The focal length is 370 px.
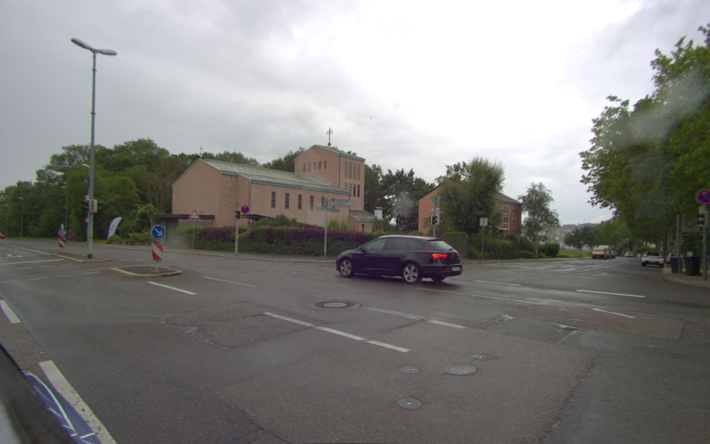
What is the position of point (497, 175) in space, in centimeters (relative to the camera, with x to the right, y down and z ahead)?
(1238, -364, 3087)

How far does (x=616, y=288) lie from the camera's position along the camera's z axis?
11.2m

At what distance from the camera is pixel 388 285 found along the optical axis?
1143 centimetres

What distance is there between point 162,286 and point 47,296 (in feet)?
8.07

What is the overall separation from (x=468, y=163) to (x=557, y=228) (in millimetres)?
24996

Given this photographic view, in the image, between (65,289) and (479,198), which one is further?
(479,198)

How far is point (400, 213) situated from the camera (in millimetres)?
72573

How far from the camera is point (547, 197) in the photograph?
49.0m

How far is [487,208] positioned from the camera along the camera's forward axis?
1222 inches

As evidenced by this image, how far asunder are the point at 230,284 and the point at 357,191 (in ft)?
204

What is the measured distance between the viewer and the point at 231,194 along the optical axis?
51656 millimetres

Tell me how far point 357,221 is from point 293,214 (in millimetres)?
12874

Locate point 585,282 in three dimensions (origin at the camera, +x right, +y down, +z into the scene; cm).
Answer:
(844, 213, 1319)

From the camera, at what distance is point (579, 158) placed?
21.5 m

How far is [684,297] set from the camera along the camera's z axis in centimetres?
936

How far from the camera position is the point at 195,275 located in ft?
41.9

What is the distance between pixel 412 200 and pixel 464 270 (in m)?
62.2

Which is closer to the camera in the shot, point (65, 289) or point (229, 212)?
point (65, 289)

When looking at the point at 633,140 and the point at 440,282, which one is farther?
the point at 633,140

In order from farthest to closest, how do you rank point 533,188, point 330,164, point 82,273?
point 330,164 → point 533,188 → point 82,273

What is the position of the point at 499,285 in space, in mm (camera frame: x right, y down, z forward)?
(4702, 1969, 11599)

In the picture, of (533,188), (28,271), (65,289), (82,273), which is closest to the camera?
(65,289)

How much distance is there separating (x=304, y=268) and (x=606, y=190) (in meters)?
19.6
